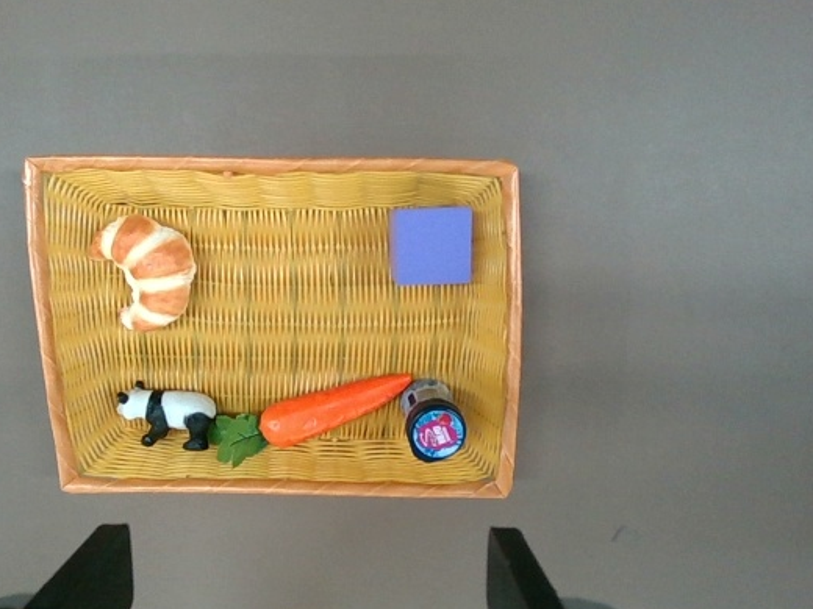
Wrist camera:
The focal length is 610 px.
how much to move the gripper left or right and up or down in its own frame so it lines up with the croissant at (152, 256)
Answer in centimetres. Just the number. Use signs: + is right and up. [-15.2, 9.7]
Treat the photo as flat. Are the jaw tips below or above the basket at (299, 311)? Below.
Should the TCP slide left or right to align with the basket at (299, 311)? left
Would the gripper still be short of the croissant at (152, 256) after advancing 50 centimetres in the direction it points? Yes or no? No.
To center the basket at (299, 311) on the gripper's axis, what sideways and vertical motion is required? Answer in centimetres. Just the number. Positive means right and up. [-3.4, 4.9]
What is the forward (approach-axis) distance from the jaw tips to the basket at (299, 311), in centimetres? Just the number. 39.9
